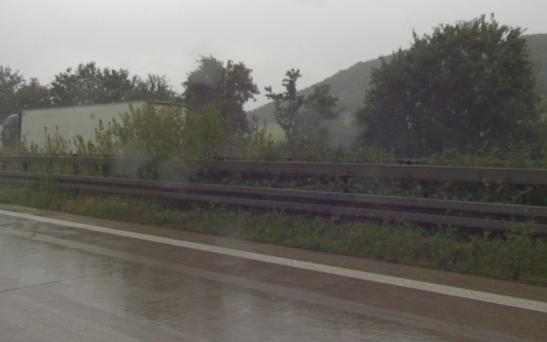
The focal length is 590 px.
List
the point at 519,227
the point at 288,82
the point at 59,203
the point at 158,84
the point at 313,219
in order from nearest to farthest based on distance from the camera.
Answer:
the point at 519,227, the point at 313,219, the point at 59,203, the point at 288,82, the point at 158,84

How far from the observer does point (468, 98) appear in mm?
30618

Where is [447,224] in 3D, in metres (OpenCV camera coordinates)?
(2.13, 0.64, 7.22)

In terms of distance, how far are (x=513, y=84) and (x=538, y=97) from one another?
253 inches

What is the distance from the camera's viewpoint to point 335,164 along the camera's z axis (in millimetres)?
8935

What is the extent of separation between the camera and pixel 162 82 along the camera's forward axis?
5396 centimetres

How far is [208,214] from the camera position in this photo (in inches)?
409

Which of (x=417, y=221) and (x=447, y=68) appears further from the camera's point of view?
(x=447, y=68)

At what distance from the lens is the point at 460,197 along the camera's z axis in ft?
24.8

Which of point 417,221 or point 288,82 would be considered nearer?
point 417,221

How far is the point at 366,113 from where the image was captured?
37.5 m

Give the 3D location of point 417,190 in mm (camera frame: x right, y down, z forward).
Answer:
(1908, 252, 7765)

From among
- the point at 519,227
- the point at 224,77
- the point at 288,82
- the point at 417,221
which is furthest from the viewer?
the point at 224,77

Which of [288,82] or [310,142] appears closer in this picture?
[310,142]

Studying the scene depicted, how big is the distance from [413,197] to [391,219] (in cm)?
41

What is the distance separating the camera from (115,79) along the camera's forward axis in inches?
2203

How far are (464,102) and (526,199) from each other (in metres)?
25.6

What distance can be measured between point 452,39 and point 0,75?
60.1 meters

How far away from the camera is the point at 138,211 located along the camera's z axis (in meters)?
11.4

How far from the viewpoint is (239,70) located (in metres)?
46.4

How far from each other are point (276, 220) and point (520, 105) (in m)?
26.7

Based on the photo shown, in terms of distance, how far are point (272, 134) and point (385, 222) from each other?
279 centimetres

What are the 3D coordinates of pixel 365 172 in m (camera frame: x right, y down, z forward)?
(1.30, 0.02, 8.31)
